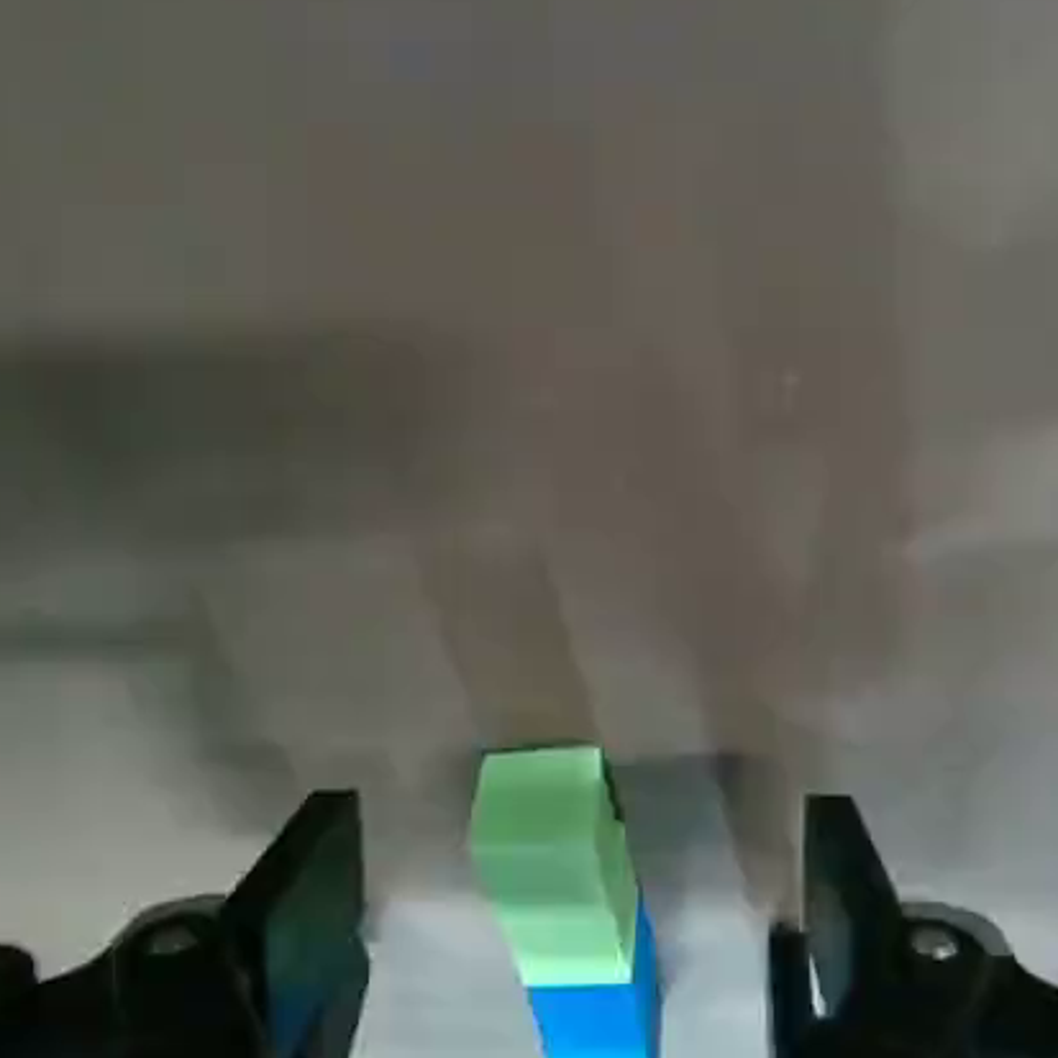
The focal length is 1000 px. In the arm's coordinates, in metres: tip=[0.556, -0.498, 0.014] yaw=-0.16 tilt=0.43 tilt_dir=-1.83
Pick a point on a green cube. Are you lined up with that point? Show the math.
Green cube: at (549, 867)
Spot straight below the gripper: (587, 828)
Gap right in the image: about -0.005 m
Gap up in the image: about 0.000 m
Image right, in the arm's axes = (cos(yaw), sin(yaw)) = (cos(-0.16), sin(-0.16)) = (0.987, -0.159)
Image up, in the arm's axes = (-sin(yaw), cos(yaw)) = (0.159, 0.987)
Move = gap right * image right + gap up * image up = -0.005 * (0.987, -0.159) + 0.000 * (0.159, 0.987) = (-0.005, 0.001) m
New position = tip + move = (0.556, -0.498) + (-0.005, 0.001) = (0.551, -0.497) m
Distance to move = sqrt((-0.005)^2 + 0.001^2) = 0.005 m
Lined up (within 0.02 m)? 0.005 < 0.02, so yes
